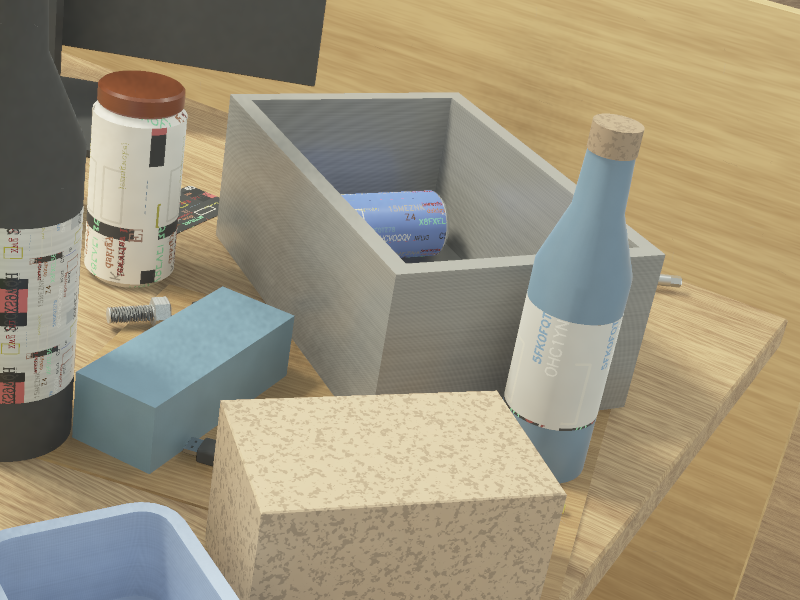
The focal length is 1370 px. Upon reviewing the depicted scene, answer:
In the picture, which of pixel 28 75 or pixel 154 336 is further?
pixel 154 336

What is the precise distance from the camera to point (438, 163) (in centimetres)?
115.1

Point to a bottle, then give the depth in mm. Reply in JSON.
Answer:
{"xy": [576, 304], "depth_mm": 806}

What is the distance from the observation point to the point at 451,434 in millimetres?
725

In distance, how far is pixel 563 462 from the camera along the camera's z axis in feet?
2.818

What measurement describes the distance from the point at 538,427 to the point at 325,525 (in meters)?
0.229

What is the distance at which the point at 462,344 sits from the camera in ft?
2.855

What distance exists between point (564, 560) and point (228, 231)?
0.417 meters

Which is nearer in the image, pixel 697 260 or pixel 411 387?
pixel 411 387

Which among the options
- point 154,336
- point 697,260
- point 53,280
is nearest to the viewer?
point 53,280

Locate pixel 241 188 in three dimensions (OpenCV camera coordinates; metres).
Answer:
(-0.121, -0.085, 1.045)

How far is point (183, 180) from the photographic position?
3.924 ft

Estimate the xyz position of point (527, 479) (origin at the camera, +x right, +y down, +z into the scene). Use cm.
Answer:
(6.5, 9.1, 69.8)

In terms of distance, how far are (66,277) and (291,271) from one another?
23.1cm

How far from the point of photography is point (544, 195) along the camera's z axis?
101.2 centimetres

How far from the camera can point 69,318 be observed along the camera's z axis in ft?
2.566

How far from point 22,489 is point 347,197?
1.276 feet

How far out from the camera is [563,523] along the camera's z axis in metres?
0.829

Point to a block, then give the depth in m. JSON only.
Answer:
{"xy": [180, 377], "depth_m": 0.820}
